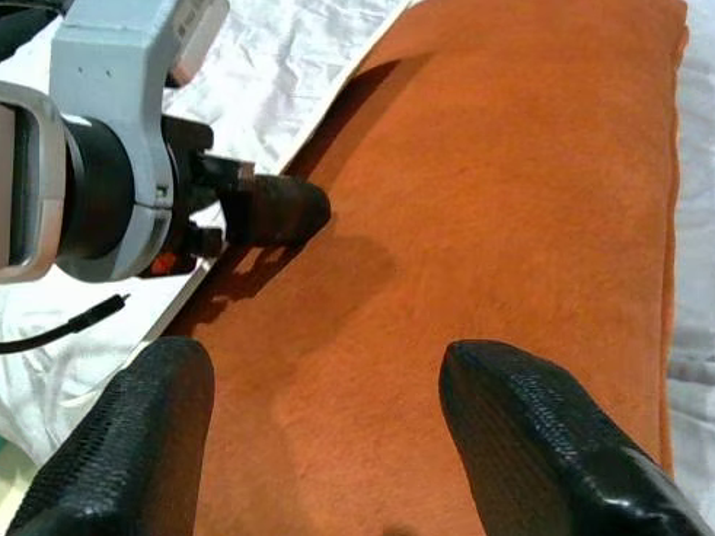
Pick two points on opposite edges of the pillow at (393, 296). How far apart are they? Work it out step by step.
Physical span ~ 20.0 cm
Edge pixels: (201, 289), (670, 307)
Apparent span = sqrt((670 - 201)**2 + (307 - 289)**2) = 469 px
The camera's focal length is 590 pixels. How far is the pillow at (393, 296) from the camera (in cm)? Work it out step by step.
Depth = focal length * physical span / apparent span = 590 * 20.0 / 469 = 25.2 cm
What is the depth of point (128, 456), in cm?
6.5
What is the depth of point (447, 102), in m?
0.300
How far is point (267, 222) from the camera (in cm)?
24.6
